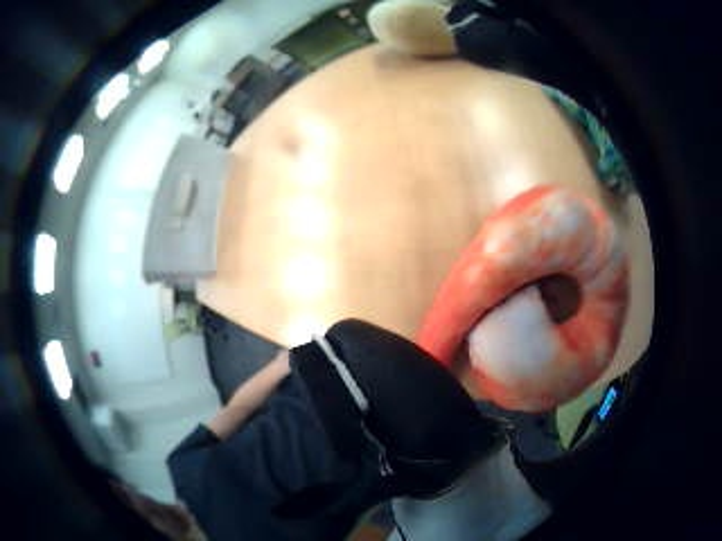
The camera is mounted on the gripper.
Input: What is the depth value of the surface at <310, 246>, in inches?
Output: 7.2 inches from the camera.
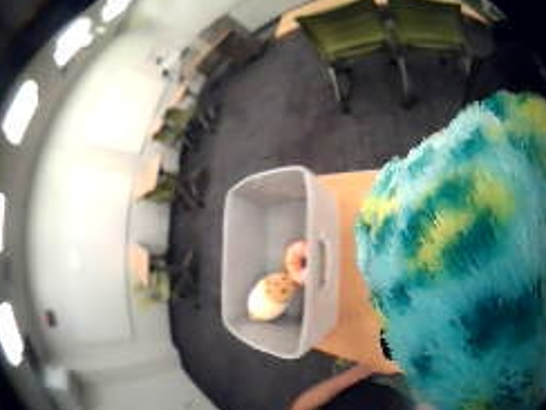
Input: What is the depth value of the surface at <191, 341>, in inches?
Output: 67.8 inches from the camera.
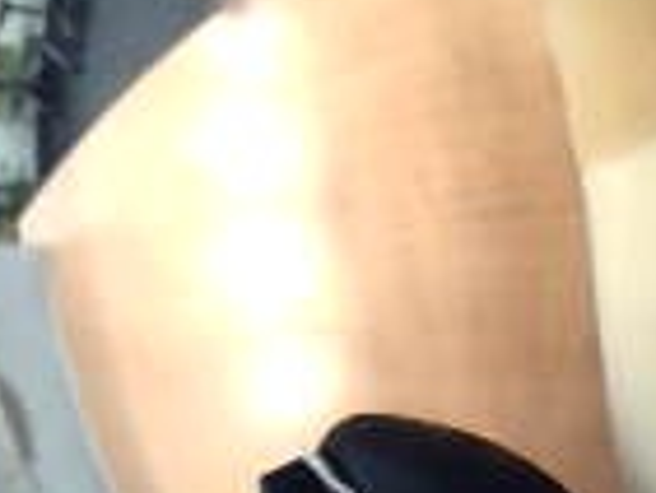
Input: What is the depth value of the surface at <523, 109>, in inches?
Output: 3.5 inches from the camera.
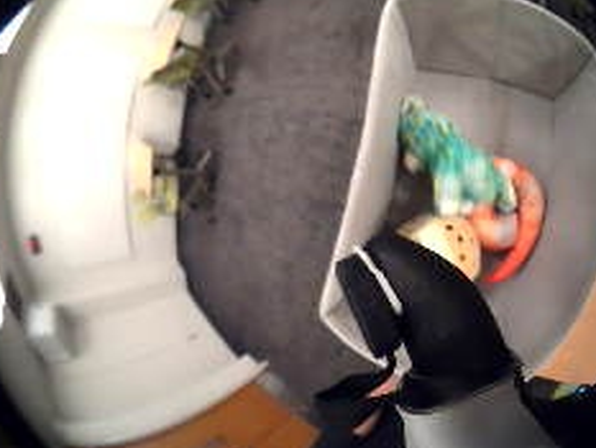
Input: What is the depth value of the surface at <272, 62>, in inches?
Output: 46.9 inches from the camera.
